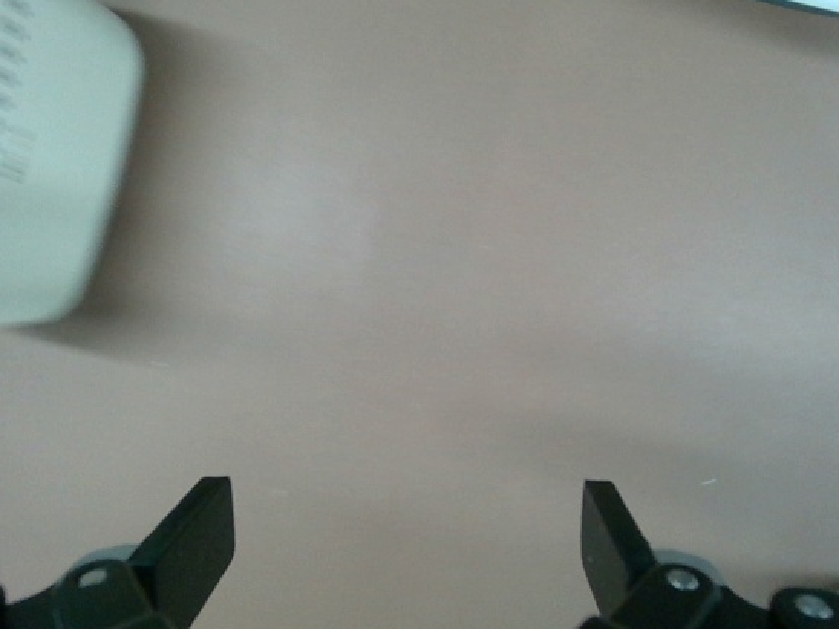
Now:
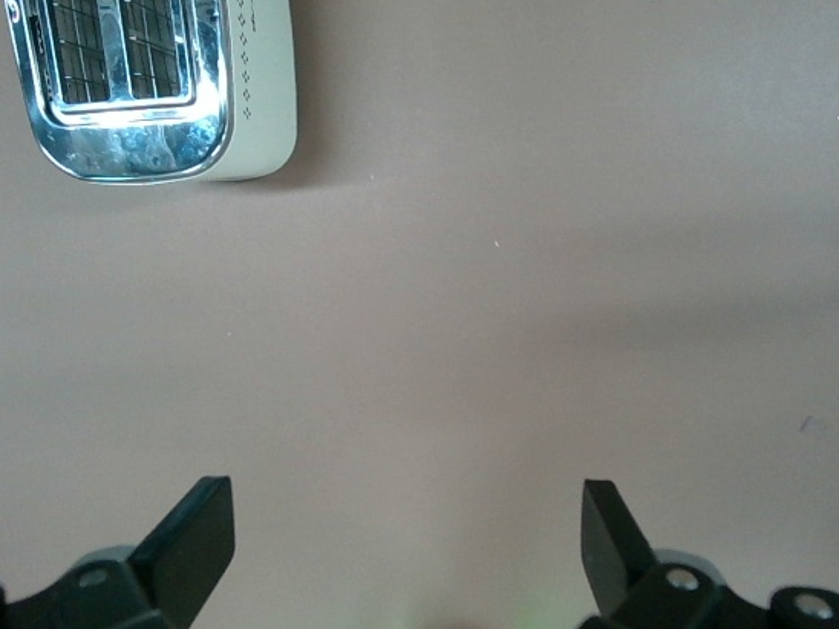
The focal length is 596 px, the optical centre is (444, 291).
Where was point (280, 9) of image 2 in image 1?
[93, 147]
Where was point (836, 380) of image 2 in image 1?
out of view
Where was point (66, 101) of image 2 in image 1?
out of view
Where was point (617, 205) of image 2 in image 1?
[429, 497]
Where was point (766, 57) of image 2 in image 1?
[644, 387]
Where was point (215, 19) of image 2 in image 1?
out of view
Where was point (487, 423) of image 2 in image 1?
out of view
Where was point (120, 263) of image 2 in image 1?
out of view
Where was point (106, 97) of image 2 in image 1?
out of view
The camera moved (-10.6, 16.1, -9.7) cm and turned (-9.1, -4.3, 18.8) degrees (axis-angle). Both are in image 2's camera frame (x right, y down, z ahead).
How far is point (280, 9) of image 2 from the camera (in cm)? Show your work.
Same point in image 1: (93, 147)
Lens distortion: small
With the camera's turn undone = (93, 147) rotated by (9.1, 4.3, -18.8) degrees = (97, 168)
Parallax in x = 97 - 280 = -183 px
Pixels from centre = 97 - 444 = -347 px
Depth = (focal length · move right - pixels from centre · move ahead) / parallax = (596 · (-10.6) - (-347) · (-9.7)) / (-183) = (-6317.6 - 3365.9) / (-183) = -9683.5 / (-183) = 52.9 cm
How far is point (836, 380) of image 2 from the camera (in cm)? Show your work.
Same point in image 1: out of view, so can't triangulate
Depth ≈ 60.1 cm
